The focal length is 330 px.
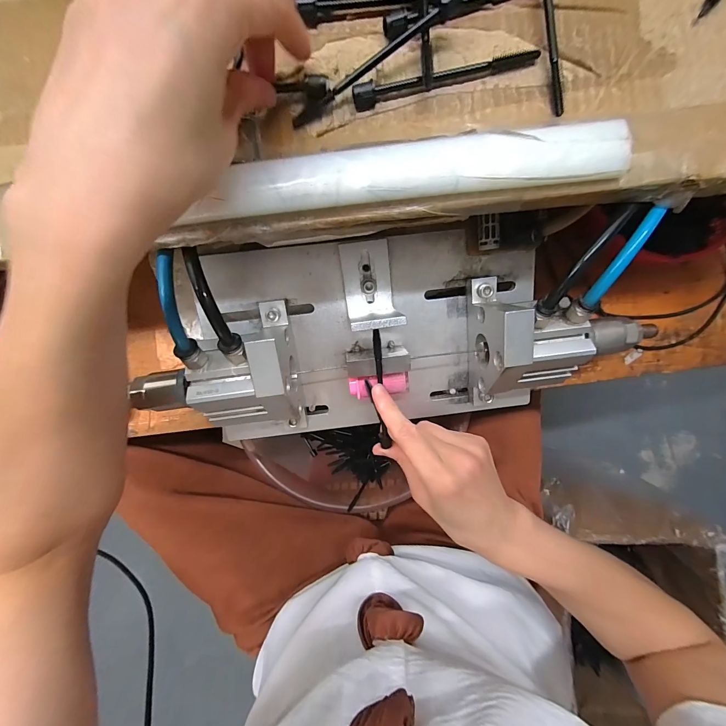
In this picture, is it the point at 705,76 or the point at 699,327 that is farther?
the point at 699,327

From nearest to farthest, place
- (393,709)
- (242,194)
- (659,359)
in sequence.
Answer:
(242,194), (393,709), (659,359)

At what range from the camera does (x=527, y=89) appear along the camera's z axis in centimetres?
17.7

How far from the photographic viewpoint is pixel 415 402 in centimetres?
29.3

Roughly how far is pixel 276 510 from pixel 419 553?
0.189m

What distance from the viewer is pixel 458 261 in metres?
0.264

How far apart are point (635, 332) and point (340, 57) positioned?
267 mm

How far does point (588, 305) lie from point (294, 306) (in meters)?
0.208

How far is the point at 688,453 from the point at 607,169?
1335 mm

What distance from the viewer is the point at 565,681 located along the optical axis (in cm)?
32.8

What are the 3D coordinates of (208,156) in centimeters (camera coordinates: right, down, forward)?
(-6.2, -8.3, 13.1)

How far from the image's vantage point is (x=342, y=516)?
0.455m

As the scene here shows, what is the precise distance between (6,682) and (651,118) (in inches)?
16.86

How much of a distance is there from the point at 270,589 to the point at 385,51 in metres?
0.508

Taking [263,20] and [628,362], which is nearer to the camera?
[263,20]

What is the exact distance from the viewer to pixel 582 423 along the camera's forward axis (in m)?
1.128

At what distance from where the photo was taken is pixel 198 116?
11.9 cm

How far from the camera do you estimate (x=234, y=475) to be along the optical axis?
424 mm

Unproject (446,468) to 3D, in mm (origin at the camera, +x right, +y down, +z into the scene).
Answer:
(55, 70, 217)

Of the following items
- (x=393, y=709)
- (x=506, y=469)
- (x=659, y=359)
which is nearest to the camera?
(x=393, y=709)

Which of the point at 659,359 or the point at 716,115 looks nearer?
the point at 716,115

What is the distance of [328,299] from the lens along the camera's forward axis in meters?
0.267

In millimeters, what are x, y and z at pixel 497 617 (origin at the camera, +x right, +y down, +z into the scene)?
(137, 260, 334)
